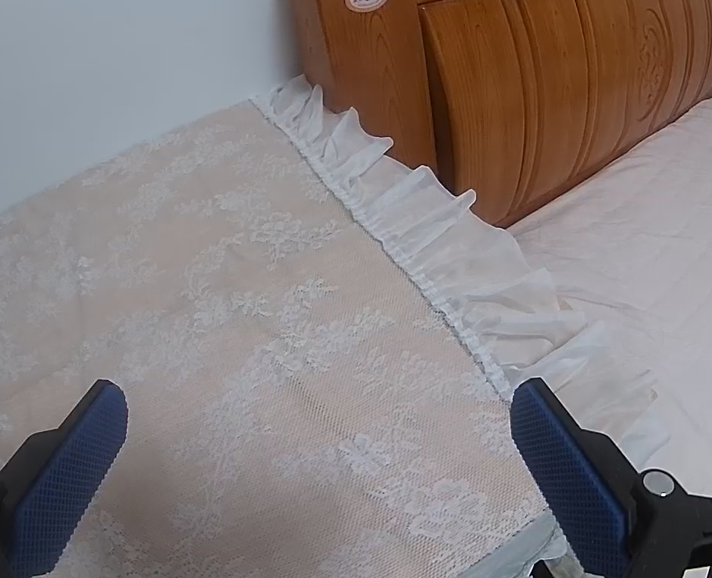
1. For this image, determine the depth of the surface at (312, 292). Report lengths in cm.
approx. 38.7cm
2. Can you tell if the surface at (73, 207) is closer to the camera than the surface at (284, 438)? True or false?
false
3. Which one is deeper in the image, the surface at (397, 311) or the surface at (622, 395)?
the surface at (397, 311)
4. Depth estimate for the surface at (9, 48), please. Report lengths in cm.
approx. 37.7cm
